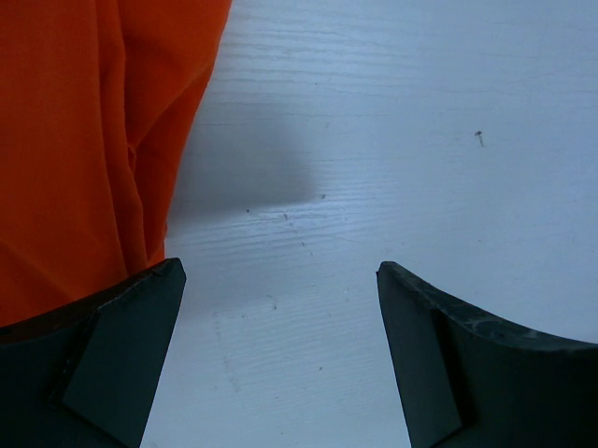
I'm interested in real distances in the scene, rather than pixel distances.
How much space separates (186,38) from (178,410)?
0.651ft

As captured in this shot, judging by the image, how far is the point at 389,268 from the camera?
13.5 centimetres

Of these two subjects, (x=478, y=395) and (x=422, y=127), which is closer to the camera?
(x=478, y=395)

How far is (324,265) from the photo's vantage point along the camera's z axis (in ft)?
0.651

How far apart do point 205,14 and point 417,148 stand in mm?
114

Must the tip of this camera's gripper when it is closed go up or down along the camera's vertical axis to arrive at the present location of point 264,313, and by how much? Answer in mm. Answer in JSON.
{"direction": "down", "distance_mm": 30}

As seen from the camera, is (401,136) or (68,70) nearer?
(68,70)

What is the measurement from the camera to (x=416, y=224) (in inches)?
8.01

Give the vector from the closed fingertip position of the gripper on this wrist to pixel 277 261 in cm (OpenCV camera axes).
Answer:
(-0.2, 0.1, 4.0)

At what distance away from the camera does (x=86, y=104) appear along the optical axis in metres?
0.127

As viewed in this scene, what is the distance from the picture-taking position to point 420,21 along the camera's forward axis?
156 mm

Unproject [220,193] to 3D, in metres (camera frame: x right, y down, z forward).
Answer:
(-0.032, -0.015, 0.165)

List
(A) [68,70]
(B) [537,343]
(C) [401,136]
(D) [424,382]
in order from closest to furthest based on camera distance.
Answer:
(B) [537,343] → (D) [424,382] → (A) [68,70] → (C) [401,136]

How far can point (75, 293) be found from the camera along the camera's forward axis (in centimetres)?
14.8

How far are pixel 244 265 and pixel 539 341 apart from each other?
0.448 feet

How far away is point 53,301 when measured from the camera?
14.9 cm

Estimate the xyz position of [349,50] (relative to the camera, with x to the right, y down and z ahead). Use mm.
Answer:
(24, -74, 153)

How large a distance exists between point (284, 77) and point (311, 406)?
21.0 centimetres

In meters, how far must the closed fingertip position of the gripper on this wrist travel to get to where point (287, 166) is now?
0.048

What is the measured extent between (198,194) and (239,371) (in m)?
0.114

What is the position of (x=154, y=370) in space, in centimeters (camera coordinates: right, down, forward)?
(-4.6, 4.8, 12.2)

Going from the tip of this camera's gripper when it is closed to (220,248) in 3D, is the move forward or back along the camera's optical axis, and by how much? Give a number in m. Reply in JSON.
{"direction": "forward", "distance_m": 0.027}

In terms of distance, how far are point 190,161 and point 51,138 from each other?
1.95 inches

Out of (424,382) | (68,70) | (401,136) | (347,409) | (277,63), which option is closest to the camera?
(424,382)

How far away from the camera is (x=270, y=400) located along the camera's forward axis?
0.235 metres

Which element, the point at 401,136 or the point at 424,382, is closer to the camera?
the point at 424,382

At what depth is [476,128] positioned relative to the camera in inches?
7.36
